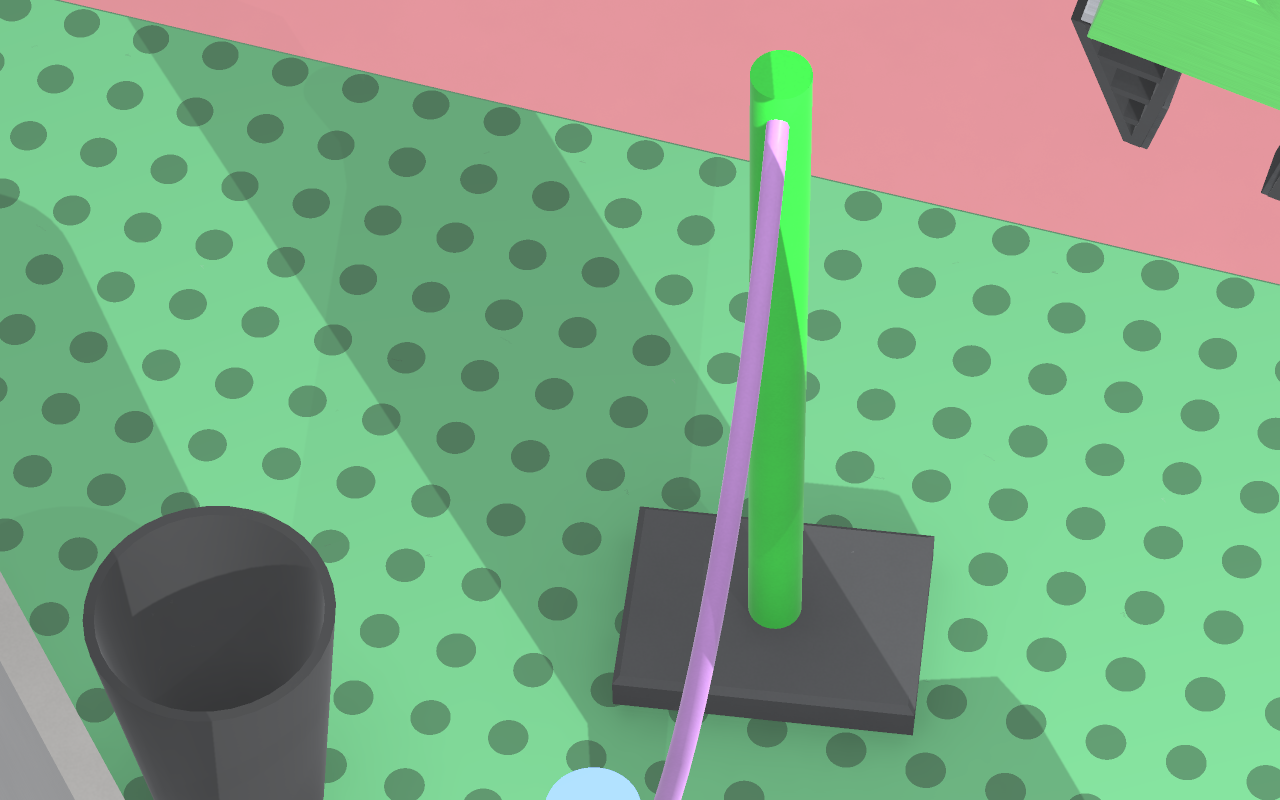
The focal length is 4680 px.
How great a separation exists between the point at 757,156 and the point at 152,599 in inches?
9.30

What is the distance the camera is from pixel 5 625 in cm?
111.2

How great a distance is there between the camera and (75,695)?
135.6 cm

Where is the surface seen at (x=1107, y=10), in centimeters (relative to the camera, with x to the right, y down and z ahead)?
(11.4, -9.5, 114.2)

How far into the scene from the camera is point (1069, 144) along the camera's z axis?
8.380 ft

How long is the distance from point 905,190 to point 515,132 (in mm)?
1085

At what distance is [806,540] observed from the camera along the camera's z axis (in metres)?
1.364

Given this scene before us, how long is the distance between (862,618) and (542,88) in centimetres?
126.1

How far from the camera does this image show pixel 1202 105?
2.568 meters

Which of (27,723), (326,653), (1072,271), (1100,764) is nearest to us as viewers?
(27,723)

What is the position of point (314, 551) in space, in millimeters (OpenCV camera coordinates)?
(-88, 41, 1268)

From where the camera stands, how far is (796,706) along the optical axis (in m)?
1.337

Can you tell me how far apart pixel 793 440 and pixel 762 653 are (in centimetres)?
9.6

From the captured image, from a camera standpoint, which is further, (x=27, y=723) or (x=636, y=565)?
(x=636, y=565)

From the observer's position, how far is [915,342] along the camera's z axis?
4.664 ft

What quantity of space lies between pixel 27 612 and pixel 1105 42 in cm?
39.4

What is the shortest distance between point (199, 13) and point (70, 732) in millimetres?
1554

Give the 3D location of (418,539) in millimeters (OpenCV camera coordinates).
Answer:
(-66, 41, 1385)

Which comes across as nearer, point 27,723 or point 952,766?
point 27,723

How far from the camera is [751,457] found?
50.46 inches

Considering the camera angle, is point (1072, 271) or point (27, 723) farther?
point (1072, 271)

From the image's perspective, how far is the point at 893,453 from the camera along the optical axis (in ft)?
4.590

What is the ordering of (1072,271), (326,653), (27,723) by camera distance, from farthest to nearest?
(1072,271) → (326,653) → (27,723)
